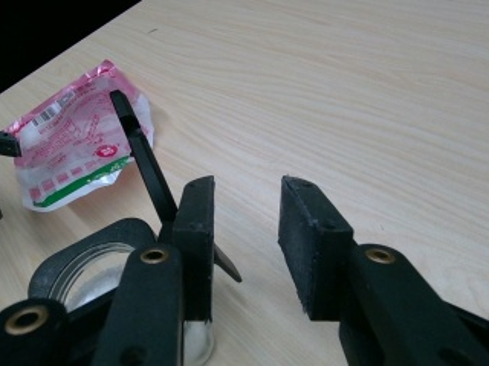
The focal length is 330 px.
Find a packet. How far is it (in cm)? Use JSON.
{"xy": [75, 147], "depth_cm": 33.1}
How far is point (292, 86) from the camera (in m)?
0.354
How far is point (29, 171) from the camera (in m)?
0.330
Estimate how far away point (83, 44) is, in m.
0.527
